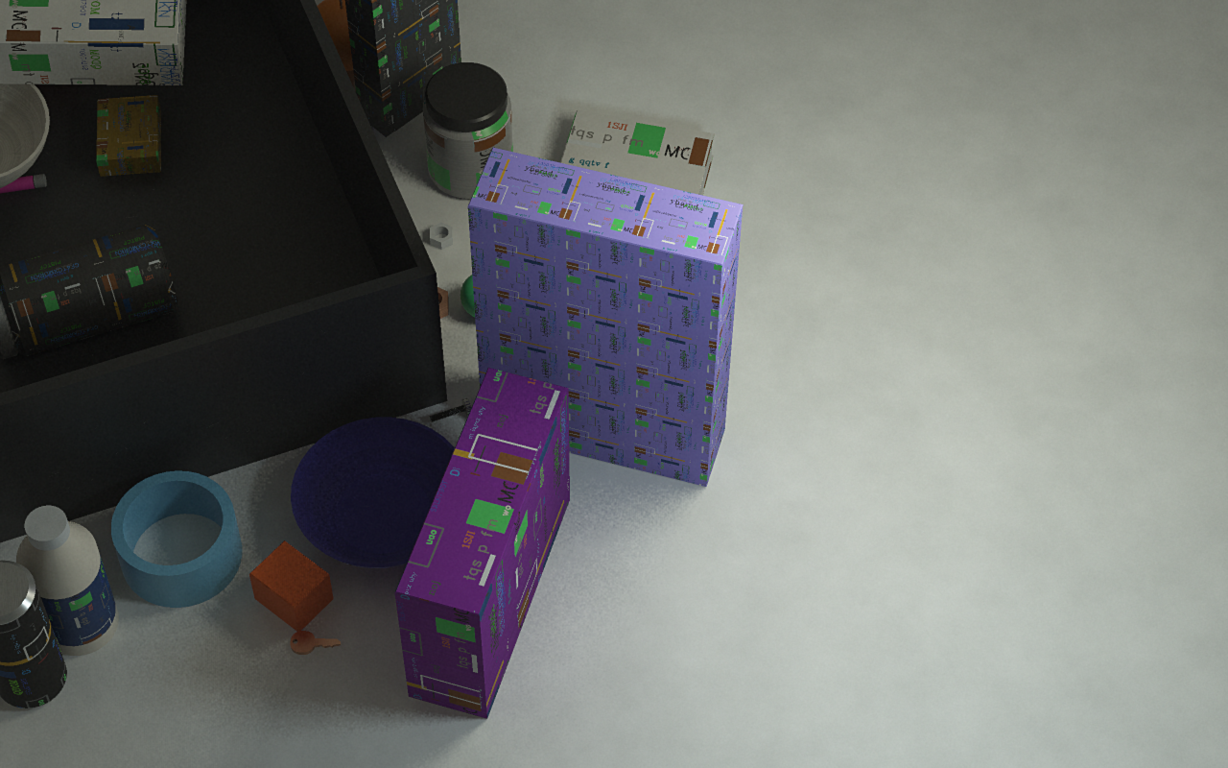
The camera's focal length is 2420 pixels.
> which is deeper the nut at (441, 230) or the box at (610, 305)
the nut
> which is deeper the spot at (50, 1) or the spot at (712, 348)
the spot at (50, 1)
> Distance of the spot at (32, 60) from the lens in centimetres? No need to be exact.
roughly 204 cm
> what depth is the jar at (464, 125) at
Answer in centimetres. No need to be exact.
roughly 201 cm
